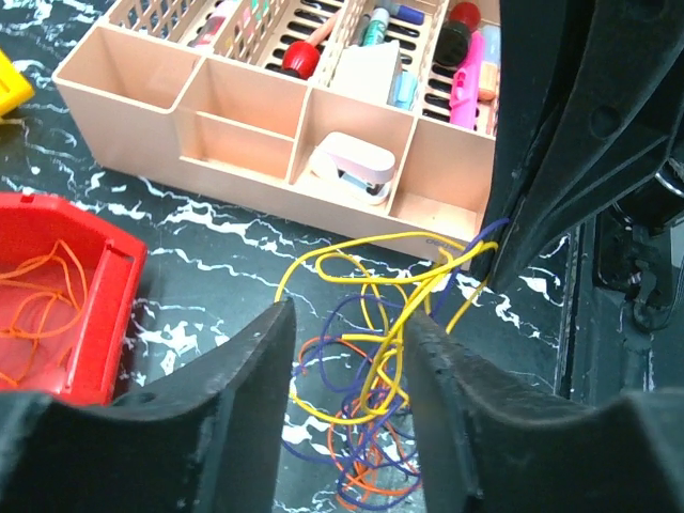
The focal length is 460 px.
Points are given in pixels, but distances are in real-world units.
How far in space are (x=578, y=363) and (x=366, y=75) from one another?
300mm

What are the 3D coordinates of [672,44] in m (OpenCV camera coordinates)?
(0.075, -0.048, 0.102)

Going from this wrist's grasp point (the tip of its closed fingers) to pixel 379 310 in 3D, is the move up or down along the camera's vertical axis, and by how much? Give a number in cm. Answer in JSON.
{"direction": "down", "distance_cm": 2.3}

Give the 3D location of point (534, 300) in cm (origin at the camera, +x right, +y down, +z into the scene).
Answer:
(16.1, 3.7, 38.0)

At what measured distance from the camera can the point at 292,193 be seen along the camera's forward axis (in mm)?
351

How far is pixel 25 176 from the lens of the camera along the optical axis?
37.1cm

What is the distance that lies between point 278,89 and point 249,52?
0.11 meters

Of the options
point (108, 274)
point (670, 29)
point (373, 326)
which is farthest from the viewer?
point (373, 326)

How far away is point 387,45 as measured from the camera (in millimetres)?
423

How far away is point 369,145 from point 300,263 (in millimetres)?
105

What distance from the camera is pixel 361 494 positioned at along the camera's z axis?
29.4 centimetres

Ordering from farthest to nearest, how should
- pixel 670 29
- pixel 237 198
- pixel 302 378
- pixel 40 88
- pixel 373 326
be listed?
pixel 40 88, pixel 237 198, pixel 373 326, pixel 302 378, pixel 670 29

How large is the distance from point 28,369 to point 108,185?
0.15 metres

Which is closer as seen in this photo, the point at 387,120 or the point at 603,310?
the point at 387,120

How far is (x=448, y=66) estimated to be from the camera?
1.614ft

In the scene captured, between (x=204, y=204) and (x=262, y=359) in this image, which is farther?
(x=204, y=204)

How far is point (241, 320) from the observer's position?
0.34 m

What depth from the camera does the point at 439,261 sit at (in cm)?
38.1

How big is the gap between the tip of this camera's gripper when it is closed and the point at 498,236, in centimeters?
6.5

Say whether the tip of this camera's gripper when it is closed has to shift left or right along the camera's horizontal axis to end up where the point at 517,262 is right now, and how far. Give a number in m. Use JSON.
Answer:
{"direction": "right", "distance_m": 0.065}

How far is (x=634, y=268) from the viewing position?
401mm

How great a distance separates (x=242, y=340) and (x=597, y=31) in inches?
4.49

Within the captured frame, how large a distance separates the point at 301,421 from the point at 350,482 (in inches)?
1.95

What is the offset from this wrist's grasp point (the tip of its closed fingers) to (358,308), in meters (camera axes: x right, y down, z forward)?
(0.012, 0.021, 0.207)

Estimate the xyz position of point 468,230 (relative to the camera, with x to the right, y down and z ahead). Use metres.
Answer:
(0.111, -0.023, 0.402)

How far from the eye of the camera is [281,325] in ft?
0.42

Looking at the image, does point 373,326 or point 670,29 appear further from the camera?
point 373,326
